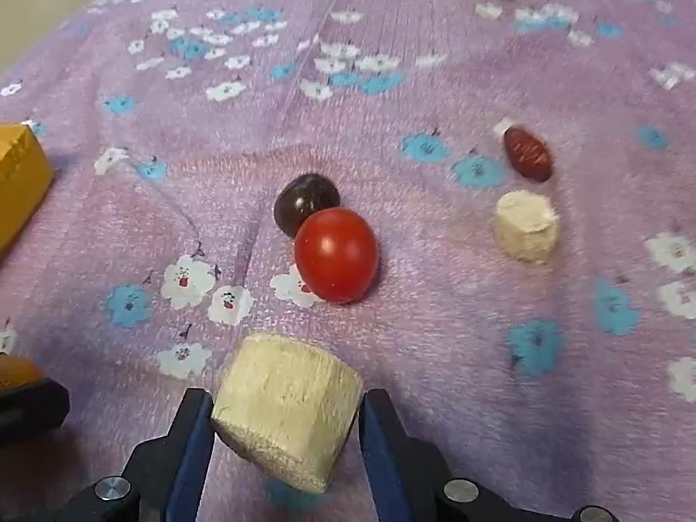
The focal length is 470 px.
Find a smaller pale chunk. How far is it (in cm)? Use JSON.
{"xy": [525, 226], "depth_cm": 14.8}
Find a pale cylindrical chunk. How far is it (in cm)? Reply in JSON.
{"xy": [287, 412], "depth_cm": 10.3}
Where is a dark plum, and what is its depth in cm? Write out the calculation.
Location: (304, 204)
Endpoints: (275, 221), (331, 182)
Apparent span = √((331 − 275)² + (221 − 182)²) = 68 px
Real span ≈ 2.7 cm
Depth = focal length × real span ÷ apparent span = 470 × 2.7 ÷ 68 = 18.7 cm
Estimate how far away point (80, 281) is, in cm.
20.4
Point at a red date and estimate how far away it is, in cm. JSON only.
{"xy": [528, 152], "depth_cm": 17.6}
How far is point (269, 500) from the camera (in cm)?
12.9
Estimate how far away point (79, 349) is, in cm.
18.0
